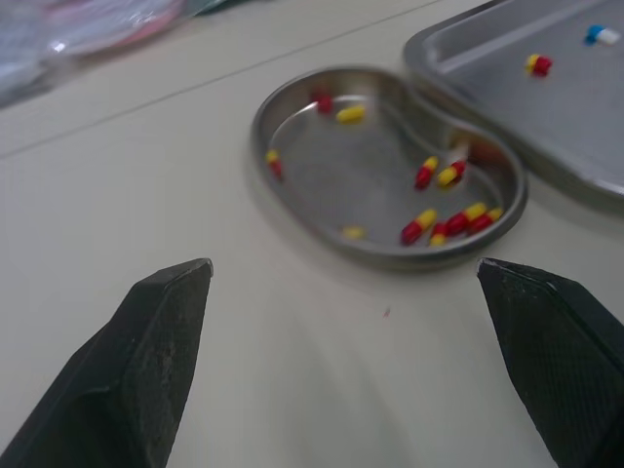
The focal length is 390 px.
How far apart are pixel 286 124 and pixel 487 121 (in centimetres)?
13.3

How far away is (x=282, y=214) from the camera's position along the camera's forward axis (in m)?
0.225

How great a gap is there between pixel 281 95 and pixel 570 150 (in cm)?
19.0

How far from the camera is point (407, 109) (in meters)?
0.260

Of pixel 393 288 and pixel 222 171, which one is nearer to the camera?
pixel 393 288

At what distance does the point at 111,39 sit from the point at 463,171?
0.369 metres

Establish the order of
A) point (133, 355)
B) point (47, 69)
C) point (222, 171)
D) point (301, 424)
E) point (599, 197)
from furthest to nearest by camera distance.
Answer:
point (47, 69) > point (222, 171) > point (599, 197) > point (301, 424) > point (133, 355)

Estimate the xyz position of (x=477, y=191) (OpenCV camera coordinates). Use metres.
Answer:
(0.093, -0.024, 0.219)

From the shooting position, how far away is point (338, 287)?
19.2cm

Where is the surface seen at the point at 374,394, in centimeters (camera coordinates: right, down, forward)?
(2.5, 6.7, 16.0)

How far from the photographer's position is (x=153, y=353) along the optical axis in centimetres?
6.5

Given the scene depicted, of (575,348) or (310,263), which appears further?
(310,263)

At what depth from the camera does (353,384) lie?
16.3 cm

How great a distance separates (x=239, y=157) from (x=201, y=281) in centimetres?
18.3

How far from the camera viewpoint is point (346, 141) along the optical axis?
0.264 metres

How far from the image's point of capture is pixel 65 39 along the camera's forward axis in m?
0.372

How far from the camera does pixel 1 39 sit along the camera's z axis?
39.0 centimetres

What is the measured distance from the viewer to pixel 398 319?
7.01 inches

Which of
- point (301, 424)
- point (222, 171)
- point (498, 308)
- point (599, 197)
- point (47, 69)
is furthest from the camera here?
point (47, 69)

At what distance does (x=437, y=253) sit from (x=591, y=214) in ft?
0.317

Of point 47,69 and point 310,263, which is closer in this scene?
point 310,263

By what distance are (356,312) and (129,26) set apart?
381mm

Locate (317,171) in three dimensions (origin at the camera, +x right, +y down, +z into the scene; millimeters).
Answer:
(2, -40, 248)
